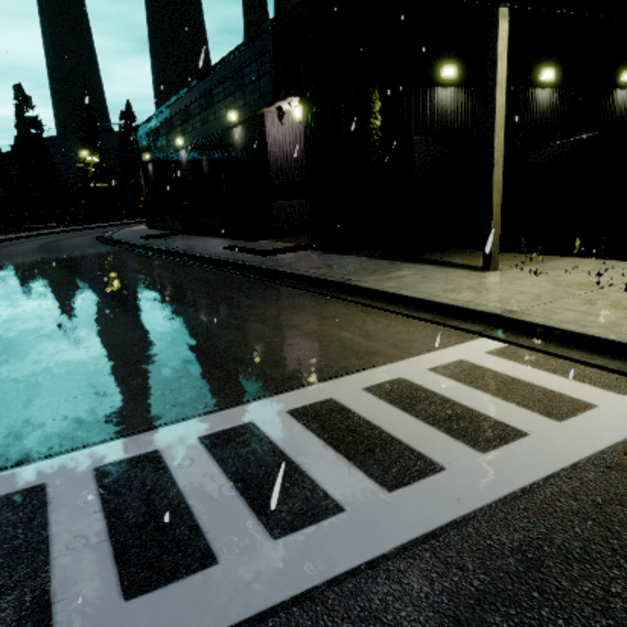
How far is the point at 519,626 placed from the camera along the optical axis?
2.75 m

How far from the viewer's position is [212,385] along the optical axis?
21.0ft

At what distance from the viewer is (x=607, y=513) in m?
3.64

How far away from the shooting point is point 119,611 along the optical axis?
2.91 meters

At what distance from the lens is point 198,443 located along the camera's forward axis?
4926 mm

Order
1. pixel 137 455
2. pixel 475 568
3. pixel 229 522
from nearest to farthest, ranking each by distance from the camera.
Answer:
pixel 475 568 < pixel 229 522 < pixel 137 455

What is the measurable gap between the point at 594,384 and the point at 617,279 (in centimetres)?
489

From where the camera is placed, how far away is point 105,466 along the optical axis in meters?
4.57

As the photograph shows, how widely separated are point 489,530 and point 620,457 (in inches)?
64.4

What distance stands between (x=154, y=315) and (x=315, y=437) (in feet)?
22.3

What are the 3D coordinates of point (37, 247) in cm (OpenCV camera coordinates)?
(-1988, -469, 3367)

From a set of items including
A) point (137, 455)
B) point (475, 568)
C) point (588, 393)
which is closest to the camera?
point (475, 568)

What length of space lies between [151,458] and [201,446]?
504mm

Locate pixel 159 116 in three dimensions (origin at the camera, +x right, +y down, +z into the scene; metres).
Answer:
(-10.54, -13.20, 32.60)

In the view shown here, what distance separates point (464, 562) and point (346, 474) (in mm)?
1287

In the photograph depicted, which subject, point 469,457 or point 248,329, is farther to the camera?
point 248,329

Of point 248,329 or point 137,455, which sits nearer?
point 137,455

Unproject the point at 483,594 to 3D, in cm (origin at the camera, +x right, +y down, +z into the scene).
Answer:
(101, 170, 297)

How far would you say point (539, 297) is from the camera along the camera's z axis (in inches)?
346

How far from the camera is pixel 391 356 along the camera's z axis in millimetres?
7092

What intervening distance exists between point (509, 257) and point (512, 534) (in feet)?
34.8

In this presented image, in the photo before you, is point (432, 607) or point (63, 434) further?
point (63, 434)

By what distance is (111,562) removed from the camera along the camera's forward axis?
10.9 ft
